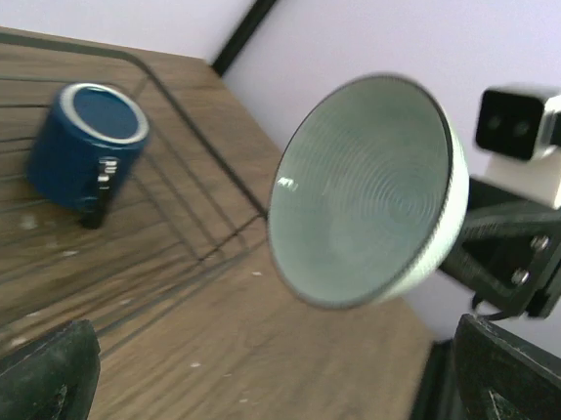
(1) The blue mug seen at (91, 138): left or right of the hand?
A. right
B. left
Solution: B
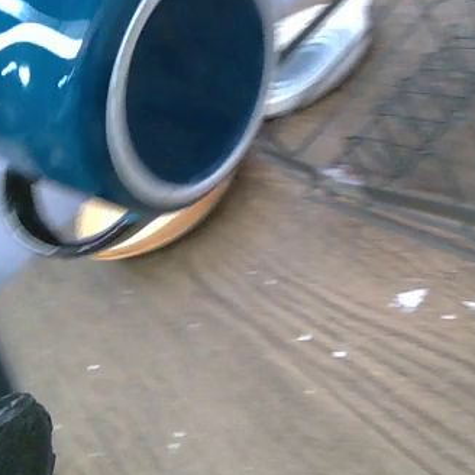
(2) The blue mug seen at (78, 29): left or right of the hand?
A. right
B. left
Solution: B
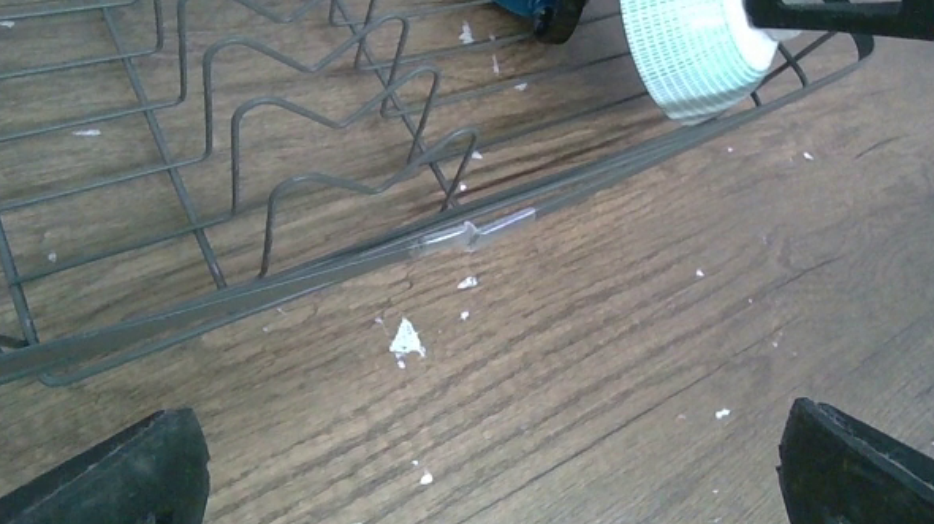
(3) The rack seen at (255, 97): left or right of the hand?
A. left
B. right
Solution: A
